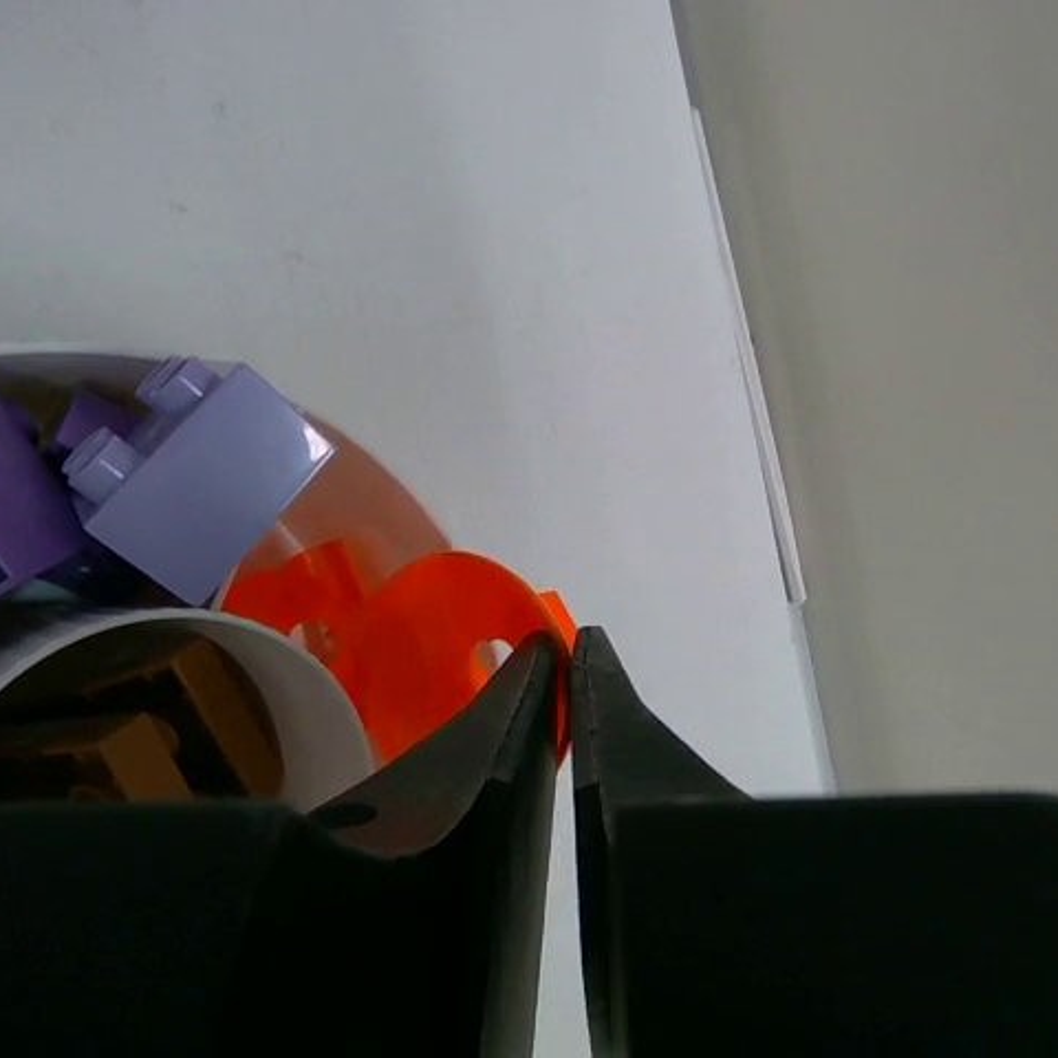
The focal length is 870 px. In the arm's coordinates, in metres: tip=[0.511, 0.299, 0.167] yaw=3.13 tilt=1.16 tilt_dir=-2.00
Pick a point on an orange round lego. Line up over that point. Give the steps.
Orange round lego: pixel (419, 649)
Where the gripper would land: (257, 648)
Gap right in the picture ~ -0.010 m (as if seen from straight overhead; perspective puts the point's pixel right of the landing spot)
Gap up in the picture ~ 0.001 m
Picture right, in the arm's axes = (cos(yaw), sin(yaw)) = (cos(3.13), sin(3.13)) = (-1.000, 0.012)
Picture up, in the arm's axes = (-sin(yaw), cos(yaw)) = (-0.012, -1.000)
Move = gap right * picture right + gap up * picture up = -0.010 * (-1.000, 0.012) + 0.001 * (-0.012, -1.000) = (0.010, -0.001) m
New position = tip + move = (0.511, 0.299) + (0.010, -0.001) = (0.521, 0.298) m
Length of the move = sqrt(0.010**2 + (-0.001)**2) = 0.010 m
Lined up to begin with (within 0.02 m)? 0.010 < 0.02, so yes
